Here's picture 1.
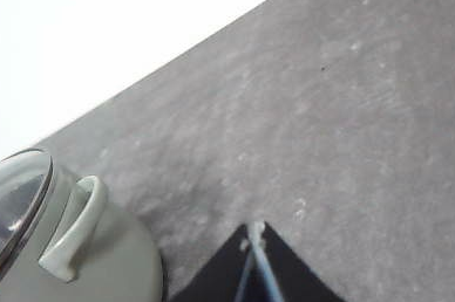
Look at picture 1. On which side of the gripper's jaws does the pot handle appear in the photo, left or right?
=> left
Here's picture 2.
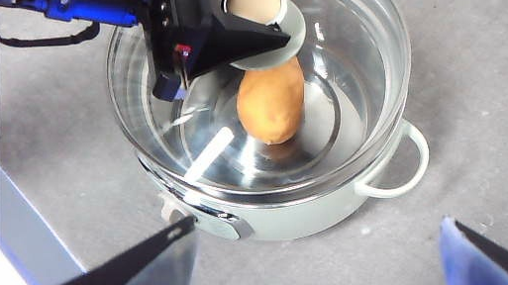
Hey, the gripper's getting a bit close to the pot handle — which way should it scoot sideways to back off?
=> left
